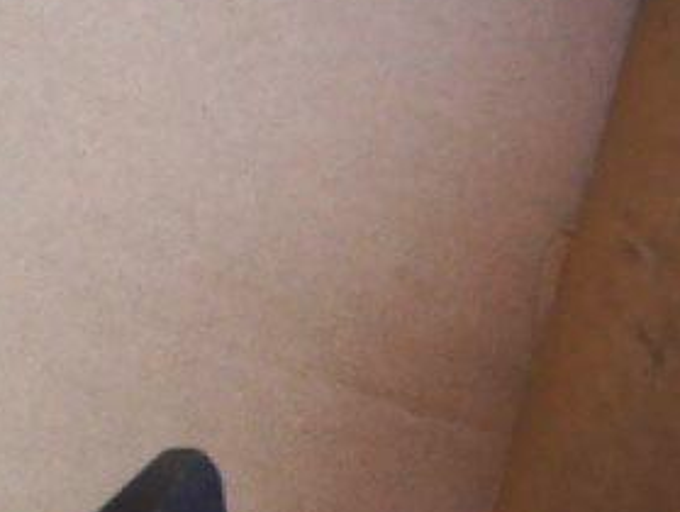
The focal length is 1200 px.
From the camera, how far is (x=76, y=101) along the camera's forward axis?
7.42 inches

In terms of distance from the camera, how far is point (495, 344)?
0.598 ft

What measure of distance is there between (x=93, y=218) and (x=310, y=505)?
5.5 centimetres

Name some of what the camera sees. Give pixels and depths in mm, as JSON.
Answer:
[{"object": "box floor", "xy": [115, 57], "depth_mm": 187}]

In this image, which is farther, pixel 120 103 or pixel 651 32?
pixel 120 103

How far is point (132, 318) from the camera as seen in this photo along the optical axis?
190 millimetres

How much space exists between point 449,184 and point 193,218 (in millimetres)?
40

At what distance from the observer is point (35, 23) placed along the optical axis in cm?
18.8

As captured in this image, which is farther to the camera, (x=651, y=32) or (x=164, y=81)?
(x=164, y=81)

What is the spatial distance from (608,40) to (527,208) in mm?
28

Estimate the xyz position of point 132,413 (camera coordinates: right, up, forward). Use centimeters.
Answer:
(-3.2, -2.4, 19.1)

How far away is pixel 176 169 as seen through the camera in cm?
18.7

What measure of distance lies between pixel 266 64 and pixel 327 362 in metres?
0.046

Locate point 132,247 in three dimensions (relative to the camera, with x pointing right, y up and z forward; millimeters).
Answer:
(-32, 1, 189)

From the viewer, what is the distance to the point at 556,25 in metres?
0.178

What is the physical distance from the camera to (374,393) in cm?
18.6

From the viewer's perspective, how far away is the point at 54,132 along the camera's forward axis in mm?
189

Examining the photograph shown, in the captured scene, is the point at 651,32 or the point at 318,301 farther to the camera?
the point at 318,301
